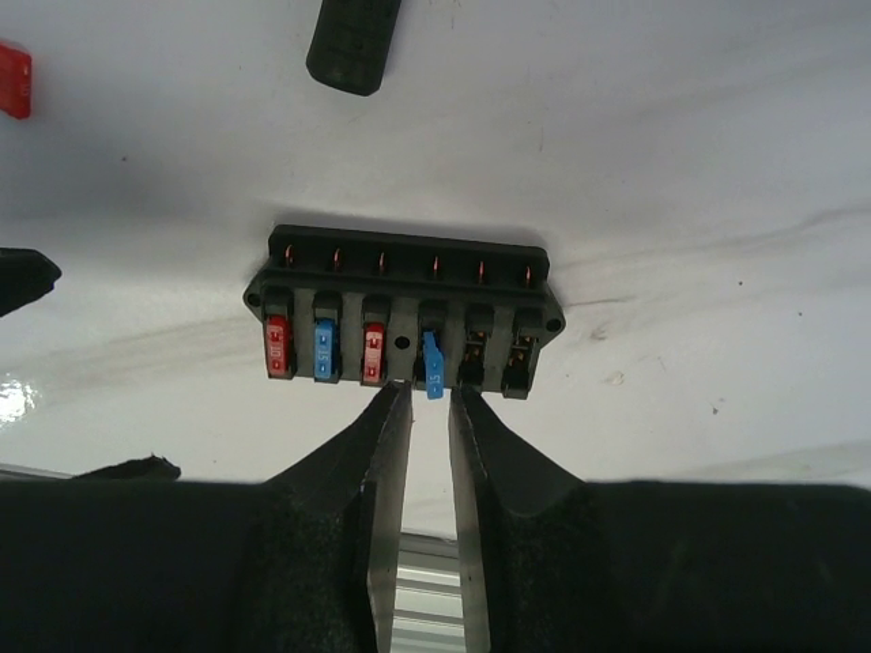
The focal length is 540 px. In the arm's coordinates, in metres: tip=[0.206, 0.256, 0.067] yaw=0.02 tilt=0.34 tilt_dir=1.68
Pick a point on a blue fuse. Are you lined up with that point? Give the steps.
Blue fuse: pixel (433, 359)
Where the gripper would land: (423, 358)
Error right in the picture ~ 0.004 m
Error up in the picture ~ 0.000 m
Picture right, in the arm's axes = (cos(yaw), sin(yaw)) = (cos(0.02), sin(0.02)) = (1.000, 0.020)
Picture up, in the arm's axes = (-sin(yaw), cos(yaw)) = (-0.020, 1.000)
Move = error right * picture right + error up * picture up = 0.004 * (1.000, 0.020) + 0.000 * (-0.020, 1.000) = (0.004, 0.000) m
New position = tip + move = (0.206, 0.256) + (0.004, 0.000) = (0.210, 0.256) m
Length of the move = sqrt(0.004**2 + 0.000**2) = 0.004 m
Lined up (within 0.02 m)? 0.004 < 0.02, so yes
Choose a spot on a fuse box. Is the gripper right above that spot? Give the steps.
Fuse box: pixel (373, 309)
Where the gripper would land: (423, 358)
Error right in the picture ~ -0.015 m
Error up in the picture ~ 0.013 m
Picture right, in the arm's axes = (cos(yaw), sin(yaw)) = (cos(0.02), sin(0.02)) = (1.000, 0.020)
Picture up, in the arm's axes = (-sin(yaw), cos(yaw)) = (-0.020, 1.000)
Move = error right * picture right + error up * picture up = -0.015 * (1.000, 0.020) + 0.013 * (-0.020, 1.000) = (-0.015, 0.013) m
New position = tip + move = (0.206, 0.256) + (-0.015, 0.013) = (0.191, 0.269) m
Length of the move = sqrt((-0.015)**2 + 0.013**2) = 0.01985 m
Lined up (within 0.02 m)? 0.01985 < 0.02, so yes
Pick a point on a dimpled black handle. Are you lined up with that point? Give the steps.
Dimpled black handle: pixel (349, 51)
Where the gripper would land: (423, 358)
Error right in the picture ~ -0.018 m
Error up in the picture ~ 0.083 m
Picture right, in the arm's axes = (cos(yaw), sin(yaw)) = (cos(0.02), sin(0.02)) = (1.000, 0.020)
Picture up, in the arm's axes = (-sin(yaw), cos(yaw)) = (-0.020, 1.000)
Move = error right * picture right + error up * picture up = -0.018 * (1.000, 0.020) + 0.083 * (-0.020, 1.000) = (-0.020, 0.083) m
New position = tip + move = (0.206, 0.256) + (-0.020, 0.083) = (0.186, 0.339) m
Length of the move = sqrt((-0.020)**2 + 0.083**2) = 0.085 m
Lined up (within 0.02 m)? 0.085 >= 0.02, so no
